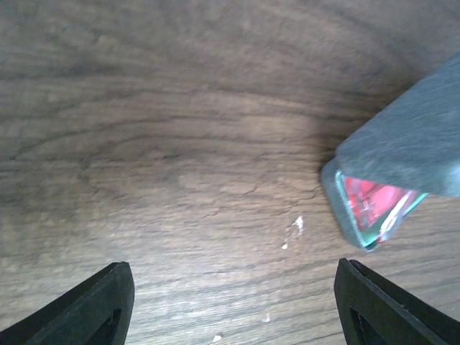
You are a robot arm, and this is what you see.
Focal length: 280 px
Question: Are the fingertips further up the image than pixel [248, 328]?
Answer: Yes.

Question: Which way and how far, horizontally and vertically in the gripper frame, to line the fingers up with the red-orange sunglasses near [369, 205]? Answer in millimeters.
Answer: It's 90mm right and 25mm down in the gripper's frame.

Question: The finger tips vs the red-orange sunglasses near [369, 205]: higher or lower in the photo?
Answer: The finger tips are lower in the photo.

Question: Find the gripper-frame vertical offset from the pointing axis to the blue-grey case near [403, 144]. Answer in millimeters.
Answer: It's 27mm up.

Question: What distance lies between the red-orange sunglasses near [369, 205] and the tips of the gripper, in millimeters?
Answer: That's about 129mm.

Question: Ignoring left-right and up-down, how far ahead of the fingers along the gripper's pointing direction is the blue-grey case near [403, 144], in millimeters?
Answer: Roughly 60mm ahead of the tips.

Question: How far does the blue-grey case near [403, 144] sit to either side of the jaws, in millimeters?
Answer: Approximately 84mm right.

